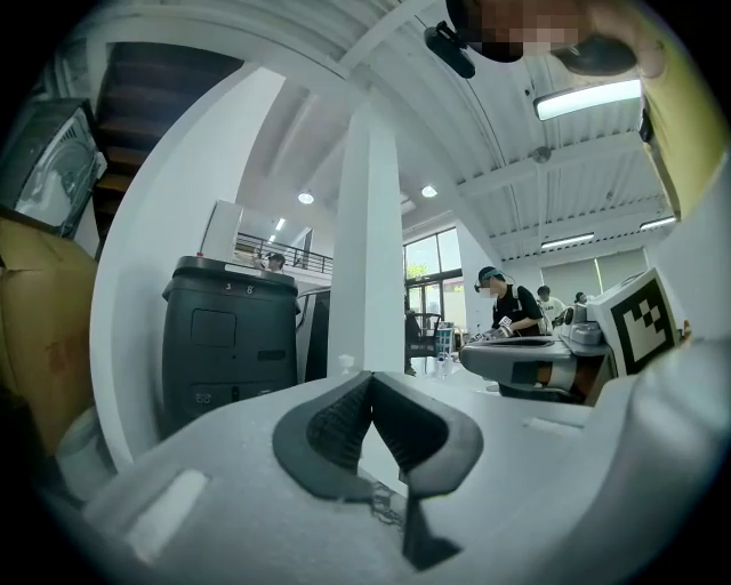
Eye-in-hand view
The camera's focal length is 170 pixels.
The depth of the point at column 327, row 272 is 573.3 centimetres.
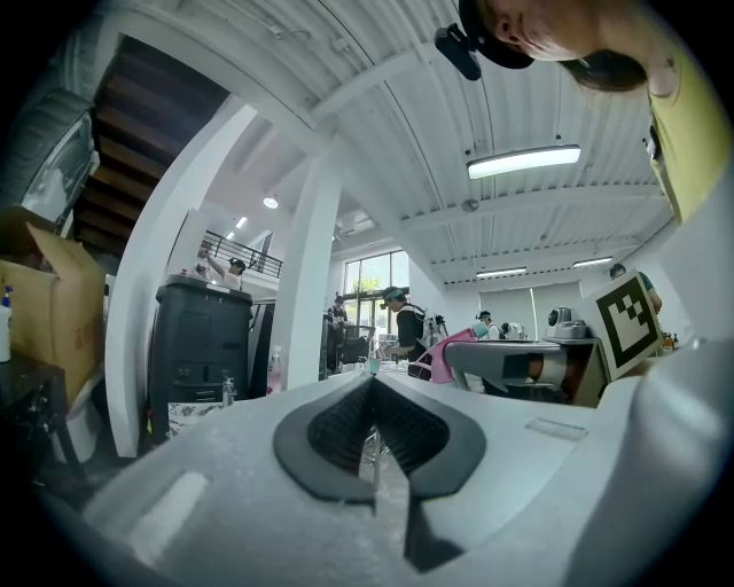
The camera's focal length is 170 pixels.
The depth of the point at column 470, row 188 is 177.8 centimetres.
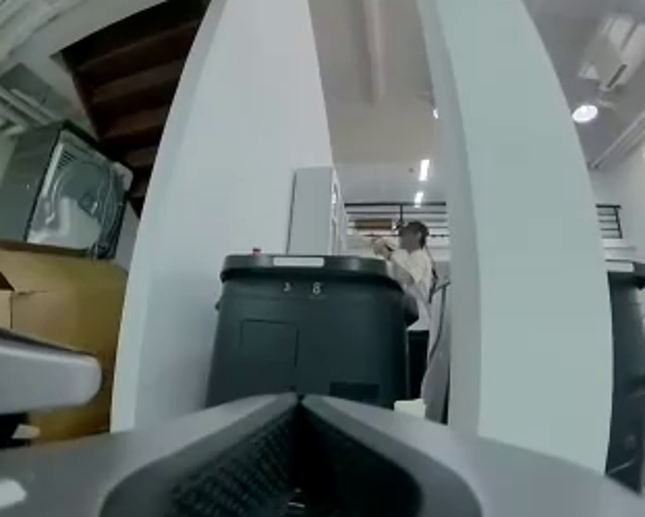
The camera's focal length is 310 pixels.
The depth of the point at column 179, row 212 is 88.6 centimetres.
